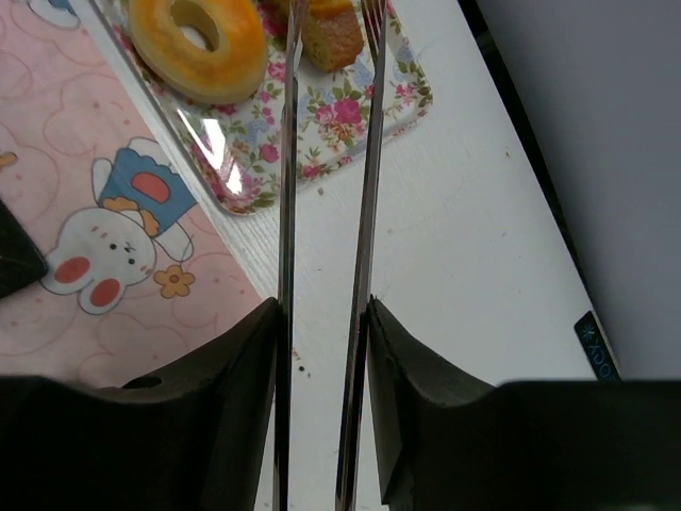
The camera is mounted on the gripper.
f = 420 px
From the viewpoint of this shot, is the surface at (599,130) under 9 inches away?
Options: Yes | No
No
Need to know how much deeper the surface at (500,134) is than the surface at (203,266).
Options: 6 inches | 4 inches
4 inches
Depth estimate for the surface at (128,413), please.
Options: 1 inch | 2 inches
2 inches
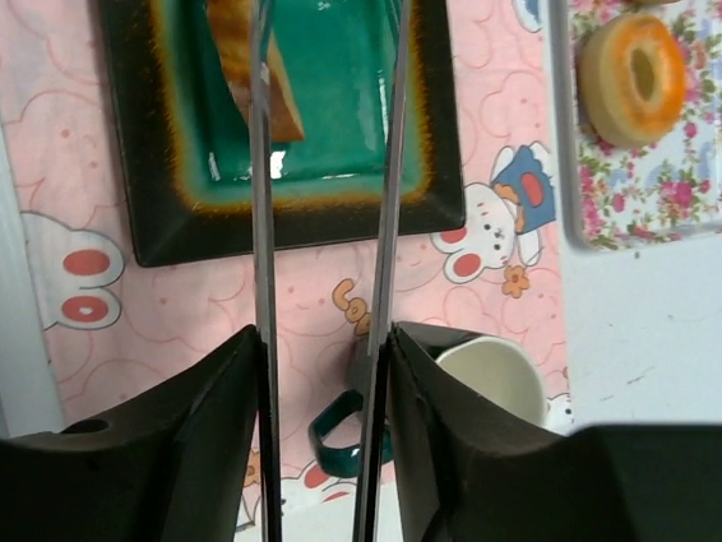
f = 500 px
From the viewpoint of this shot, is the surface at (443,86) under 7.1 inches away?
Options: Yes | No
No
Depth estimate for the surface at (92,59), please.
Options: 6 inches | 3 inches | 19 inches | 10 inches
10 inches
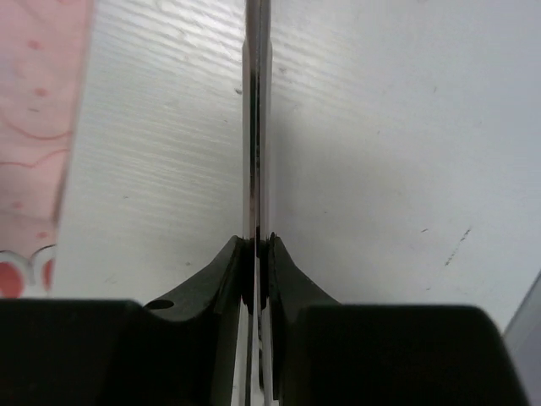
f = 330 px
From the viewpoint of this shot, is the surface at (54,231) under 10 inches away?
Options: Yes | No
Yes
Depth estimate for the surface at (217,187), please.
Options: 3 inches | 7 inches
7 inches
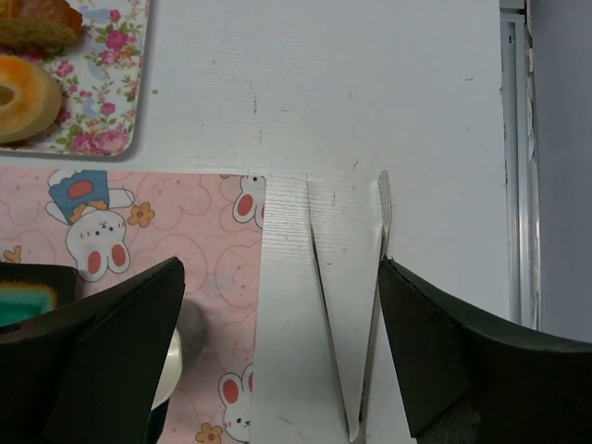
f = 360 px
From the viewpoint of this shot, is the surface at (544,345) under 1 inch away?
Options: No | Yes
No
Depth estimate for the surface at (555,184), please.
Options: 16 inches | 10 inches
16 inches
